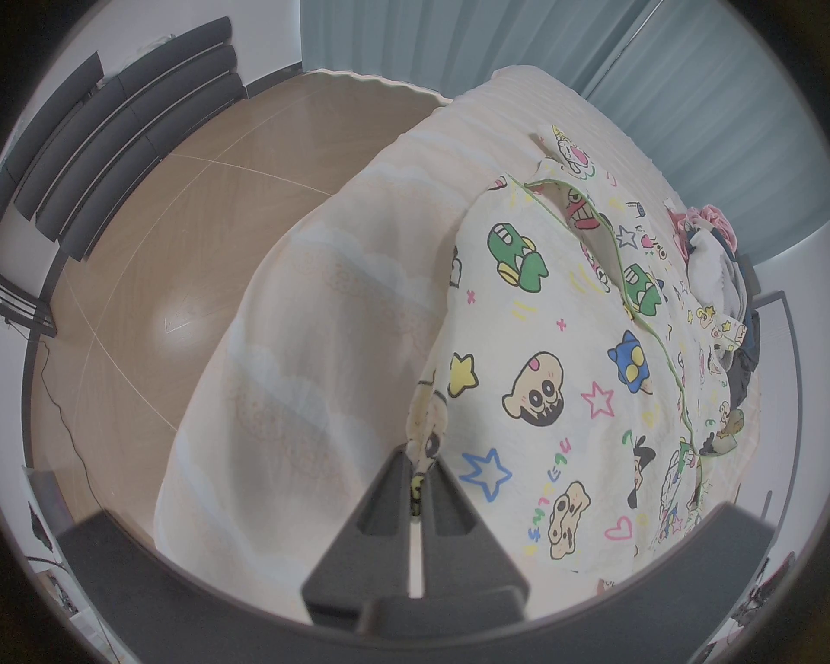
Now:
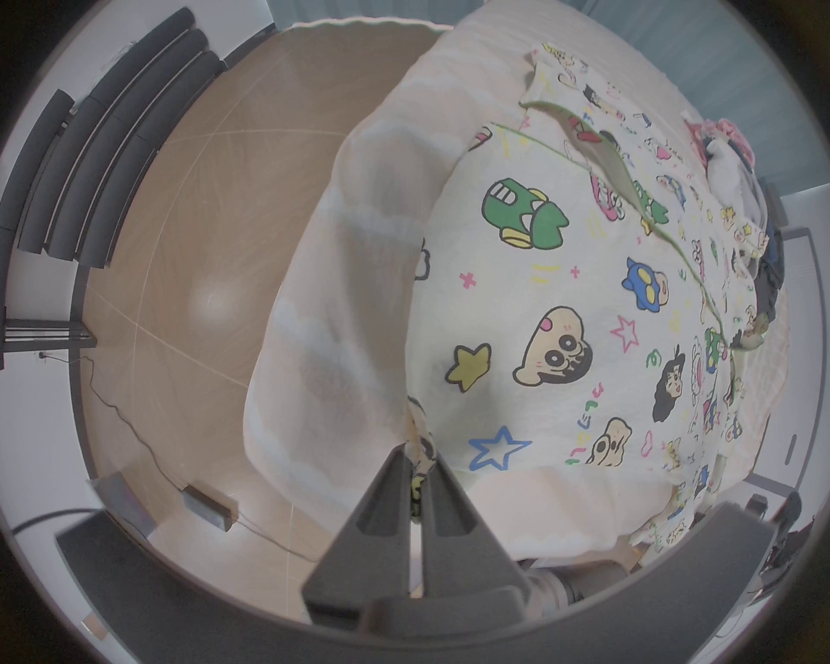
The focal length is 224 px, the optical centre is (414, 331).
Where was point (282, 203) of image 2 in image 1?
[256, 254]
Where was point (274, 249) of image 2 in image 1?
[237, 300]
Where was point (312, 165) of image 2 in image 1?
[294, 221]
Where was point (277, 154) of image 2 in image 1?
[264, 201]
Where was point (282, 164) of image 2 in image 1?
[267, 212]
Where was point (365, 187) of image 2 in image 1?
[269, 330]
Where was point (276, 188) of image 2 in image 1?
[254, 236]
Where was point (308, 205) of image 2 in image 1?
hidden
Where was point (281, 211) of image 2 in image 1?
[253, 262]
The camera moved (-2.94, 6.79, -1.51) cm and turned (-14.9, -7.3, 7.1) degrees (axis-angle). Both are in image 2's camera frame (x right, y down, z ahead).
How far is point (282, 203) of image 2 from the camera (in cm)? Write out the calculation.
Same point in image 1: (256, 254)
Lens distortion: too large to triangulate
Depth ~ 53.4 cm
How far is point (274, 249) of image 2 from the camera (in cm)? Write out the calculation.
Same point in image 1: (237, 300)
Lens distortion: too large to triangulate
Depth ~ 53.1 cm
